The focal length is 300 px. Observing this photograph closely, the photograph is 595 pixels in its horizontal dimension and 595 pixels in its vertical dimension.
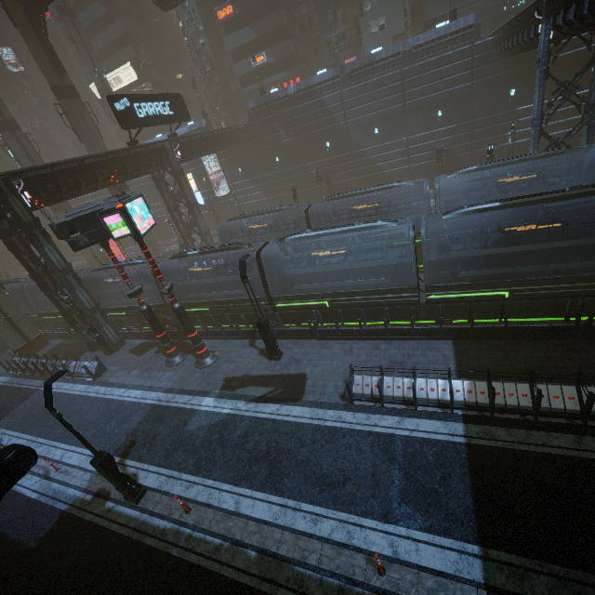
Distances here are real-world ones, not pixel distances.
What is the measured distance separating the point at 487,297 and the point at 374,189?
1022 centimetres

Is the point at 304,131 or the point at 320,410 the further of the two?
the point at 304,131

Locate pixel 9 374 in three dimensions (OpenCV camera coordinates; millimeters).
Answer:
(-22336, 5954, 23094)

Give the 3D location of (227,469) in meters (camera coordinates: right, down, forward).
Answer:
(-2.62, 6.44, 11.11)

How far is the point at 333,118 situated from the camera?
3262 centimetres

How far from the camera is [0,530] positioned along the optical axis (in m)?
11.6

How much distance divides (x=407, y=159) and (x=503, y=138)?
8.77 meters

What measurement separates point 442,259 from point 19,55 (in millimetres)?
83920

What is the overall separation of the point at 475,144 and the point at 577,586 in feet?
112

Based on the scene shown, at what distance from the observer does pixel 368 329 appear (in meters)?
14.7

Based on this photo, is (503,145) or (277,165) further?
(277,165)

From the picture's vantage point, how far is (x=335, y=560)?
7969 mm

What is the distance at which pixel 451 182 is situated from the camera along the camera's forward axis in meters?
32.6

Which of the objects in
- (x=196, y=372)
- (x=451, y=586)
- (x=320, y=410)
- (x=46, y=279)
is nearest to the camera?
(x=451, y=586)

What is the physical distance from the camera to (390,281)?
1634cm

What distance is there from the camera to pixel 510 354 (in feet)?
39.3

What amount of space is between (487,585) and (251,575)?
19.4 ft

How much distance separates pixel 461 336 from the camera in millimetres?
13234

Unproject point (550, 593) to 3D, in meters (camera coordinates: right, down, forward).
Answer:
(5.53, 6.46, 6.49)

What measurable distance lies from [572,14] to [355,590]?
73.9ft

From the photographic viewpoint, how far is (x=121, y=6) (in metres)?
45.0

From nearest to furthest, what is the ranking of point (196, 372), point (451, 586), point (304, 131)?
point (451, 586) → point (196, 372) → point (304, 131)

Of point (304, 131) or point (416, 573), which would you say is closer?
point (416, 573)
